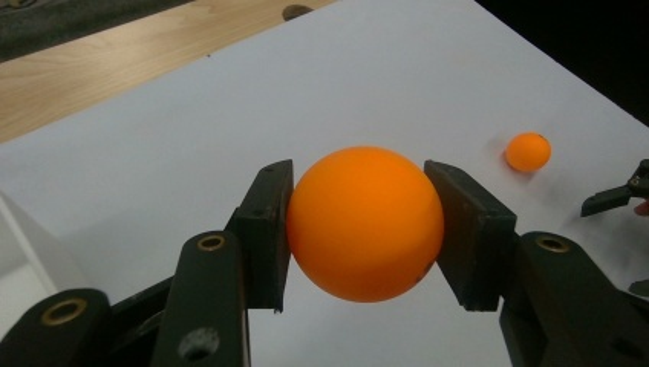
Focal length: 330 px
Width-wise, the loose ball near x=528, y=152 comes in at 43 mm.
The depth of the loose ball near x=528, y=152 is 327 mm.
